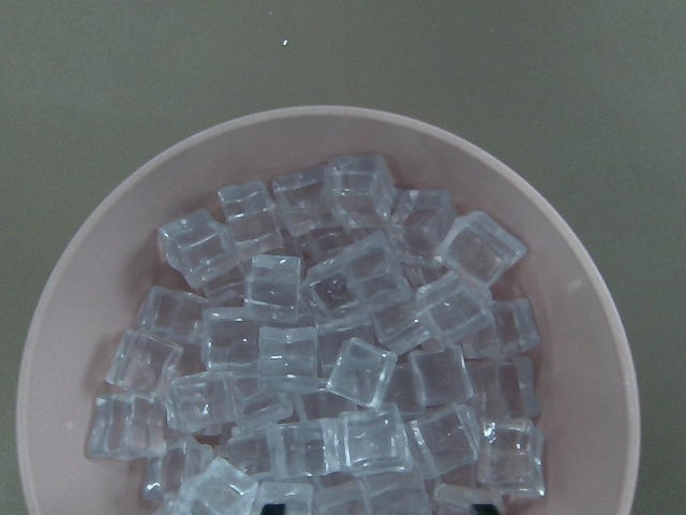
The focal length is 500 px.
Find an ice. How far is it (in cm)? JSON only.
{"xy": [360, 374], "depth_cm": 19.9}
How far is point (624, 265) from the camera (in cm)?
25.0
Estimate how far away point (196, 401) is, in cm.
20.0
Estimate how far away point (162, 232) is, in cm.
19.6
